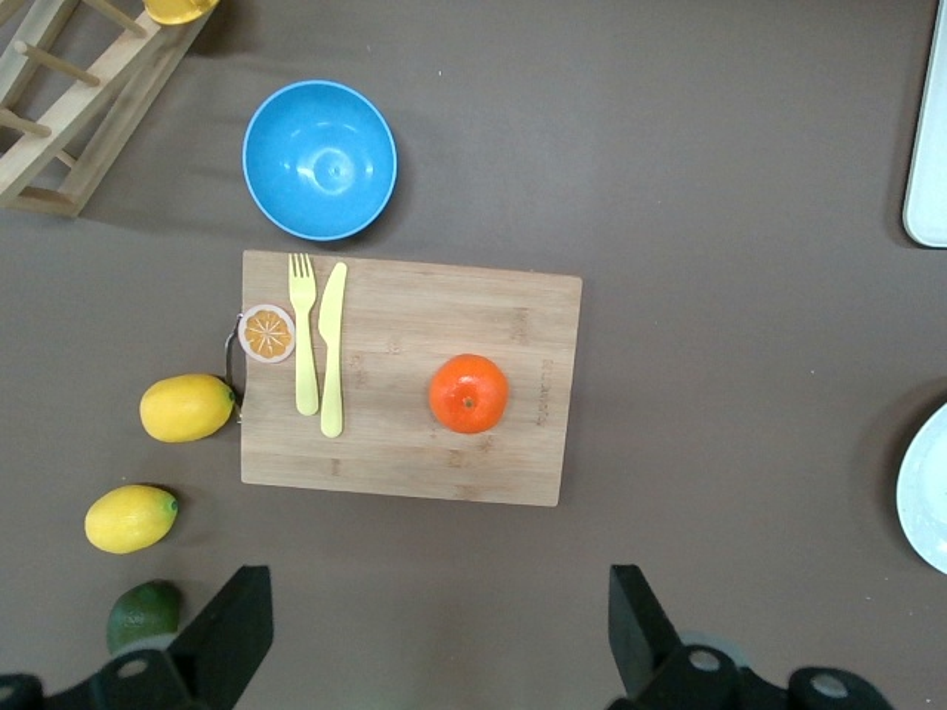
Is the closest approach of the TCP's axis to the cutting board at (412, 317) within 4 cm? Answer yes or no. -> No.
The cutting board: how far in front of the fingers, along the direction the hand points? -> 40.9 cm.
my fingertips and the yellow knife at (330, 311), less than 30 cm apart? Answer yes or no. -> No.
The orange at (468, 392) — how much sideways and how much up or down to line up? -> Right 0.1 cm, then up 0.2 cm.
How far in front of the end effector tip, along its axis, is the orange at (468, 392)? -> 36.0 cm.
